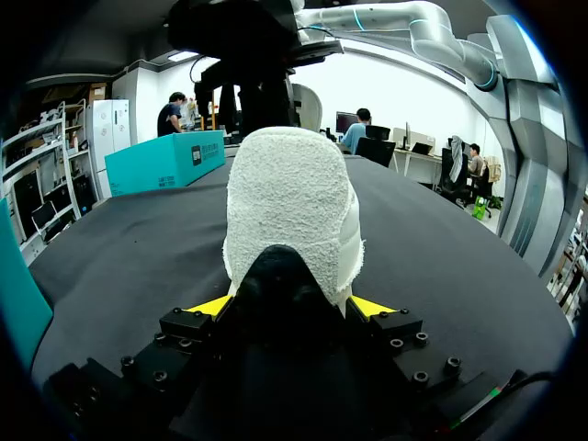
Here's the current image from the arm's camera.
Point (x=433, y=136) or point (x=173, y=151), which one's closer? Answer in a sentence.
Point (x=173, y=151) is nearer the lens.

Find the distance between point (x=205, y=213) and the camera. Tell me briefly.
0.281 m, roughly.

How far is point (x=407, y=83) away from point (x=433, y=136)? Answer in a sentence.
The distance is about 1.146 m.

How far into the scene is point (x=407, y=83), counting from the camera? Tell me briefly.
Around 2.347 m.

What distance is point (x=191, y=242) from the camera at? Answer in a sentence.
I'd say 0.207 m.

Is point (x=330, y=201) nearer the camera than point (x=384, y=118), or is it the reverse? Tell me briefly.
Looks like point (x=330, y=201).

